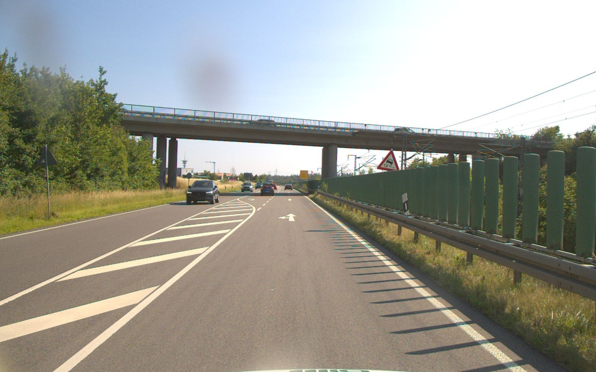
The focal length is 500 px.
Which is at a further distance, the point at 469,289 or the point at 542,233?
the point at 469,289

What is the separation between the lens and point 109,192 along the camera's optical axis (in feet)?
120

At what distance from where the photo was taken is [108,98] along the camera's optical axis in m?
40.6

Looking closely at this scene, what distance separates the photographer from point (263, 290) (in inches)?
280

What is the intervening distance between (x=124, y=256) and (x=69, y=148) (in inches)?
807

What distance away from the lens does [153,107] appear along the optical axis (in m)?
56.1

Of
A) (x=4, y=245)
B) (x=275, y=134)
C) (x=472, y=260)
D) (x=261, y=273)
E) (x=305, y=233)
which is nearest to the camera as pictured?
(x=261, y=273)

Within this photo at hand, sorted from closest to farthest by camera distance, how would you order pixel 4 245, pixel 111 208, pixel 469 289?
pixel 469 289, pixel 4 245, pixel 111 208

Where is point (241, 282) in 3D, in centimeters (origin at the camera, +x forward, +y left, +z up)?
(771, 87, -141)

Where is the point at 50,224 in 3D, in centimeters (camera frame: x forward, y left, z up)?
(1778, 870, -130)

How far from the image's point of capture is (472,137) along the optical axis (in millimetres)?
76322

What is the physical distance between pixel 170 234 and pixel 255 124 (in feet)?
156

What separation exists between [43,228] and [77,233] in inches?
95.4

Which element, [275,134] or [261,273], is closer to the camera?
[261,273]

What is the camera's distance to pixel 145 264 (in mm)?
9343

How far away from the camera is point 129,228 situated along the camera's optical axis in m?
16.1

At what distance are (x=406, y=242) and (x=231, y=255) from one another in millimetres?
4396

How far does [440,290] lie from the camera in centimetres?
732

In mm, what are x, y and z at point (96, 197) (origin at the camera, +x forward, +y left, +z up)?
(28718, 11452, -608)

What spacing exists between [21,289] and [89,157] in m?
28.1

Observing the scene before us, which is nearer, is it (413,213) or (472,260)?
(472,260)

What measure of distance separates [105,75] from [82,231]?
29.8 m

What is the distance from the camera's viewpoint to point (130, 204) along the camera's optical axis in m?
31.5
